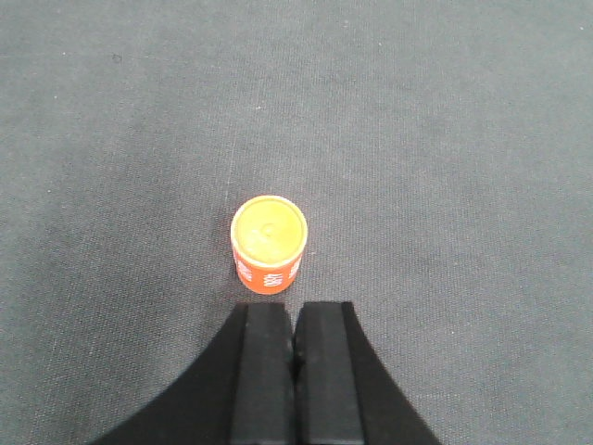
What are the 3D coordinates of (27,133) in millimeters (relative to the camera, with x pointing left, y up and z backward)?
(210, 55, -375)

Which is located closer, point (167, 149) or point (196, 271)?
point (196, 271)

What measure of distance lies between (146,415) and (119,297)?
0.877 ft

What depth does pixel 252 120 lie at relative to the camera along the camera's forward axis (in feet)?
1.27

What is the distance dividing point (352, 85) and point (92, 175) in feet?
0.76

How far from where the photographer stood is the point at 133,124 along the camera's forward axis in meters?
0.38

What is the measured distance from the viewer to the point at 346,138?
38.5cm

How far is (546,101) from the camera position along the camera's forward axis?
16.05 inches

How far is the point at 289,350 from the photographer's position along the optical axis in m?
0.10

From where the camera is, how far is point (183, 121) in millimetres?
384

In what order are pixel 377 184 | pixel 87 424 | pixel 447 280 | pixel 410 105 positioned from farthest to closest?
pixel 410 105 → pixel 377 184 → pixel 447 280 → pixel 87 424

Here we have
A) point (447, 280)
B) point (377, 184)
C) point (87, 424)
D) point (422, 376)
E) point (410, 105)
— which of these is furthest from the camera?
point (410, 105)

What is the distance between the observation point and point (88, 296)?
1.049 feet

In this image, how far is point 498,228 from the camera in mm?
357

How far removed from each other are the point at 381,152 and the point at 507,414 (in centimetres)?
20.7

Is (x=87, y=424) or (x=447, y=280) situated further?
(x=447, y=280)

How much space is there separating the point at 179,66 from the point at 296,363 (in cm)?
36.1

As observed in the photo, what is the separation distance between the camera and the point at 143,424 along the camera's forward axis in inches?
2.75

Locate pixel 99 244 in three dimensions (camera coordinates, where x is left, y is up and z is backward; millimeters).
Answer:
(137, -31, -337)

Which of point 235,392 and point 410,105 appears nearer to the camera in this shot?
point 235,392

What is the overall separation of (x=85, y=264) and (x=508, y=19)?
435mm

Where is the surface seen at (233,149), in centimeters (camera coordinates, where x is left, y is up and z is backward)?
(4.4, 4.3, -37.5)

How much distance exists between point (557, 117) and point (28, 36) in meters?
0.47
